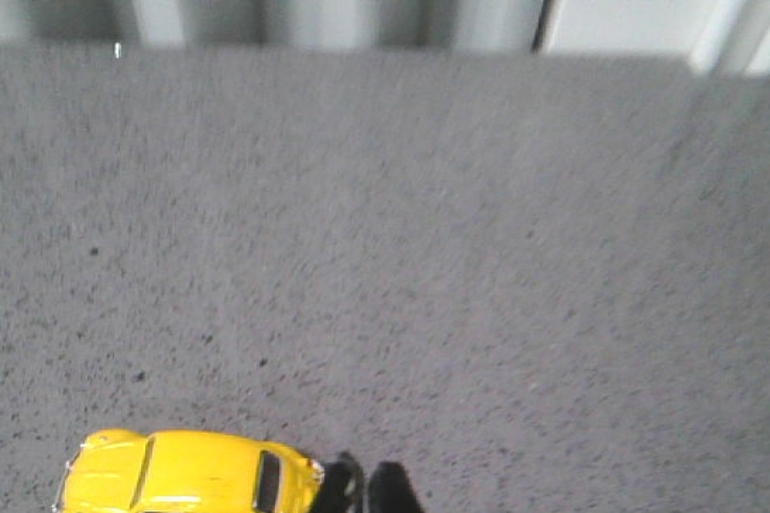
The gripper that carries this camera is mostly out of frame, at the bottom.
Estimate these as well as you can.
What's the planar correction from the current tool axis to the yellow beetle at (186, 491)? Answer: Left by 6.8 cm, down by 8.5 cm
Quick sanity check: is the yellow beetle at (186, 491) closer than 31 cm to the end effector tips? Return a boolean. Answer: True
